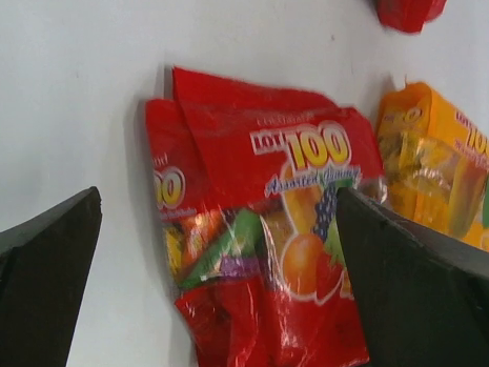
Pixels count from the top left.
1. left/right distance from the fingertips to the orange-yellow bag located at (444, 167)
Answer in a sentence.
For the fingers to line up with the orange-yellow bag located at (444, 167), the hand should shift 0.185 m right.
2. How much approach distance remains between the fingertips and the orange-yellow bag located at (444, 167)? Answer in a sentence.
The approach-axis offset between the TCP and the orange-yellow bag located at (444, 167) is 0.118 m.
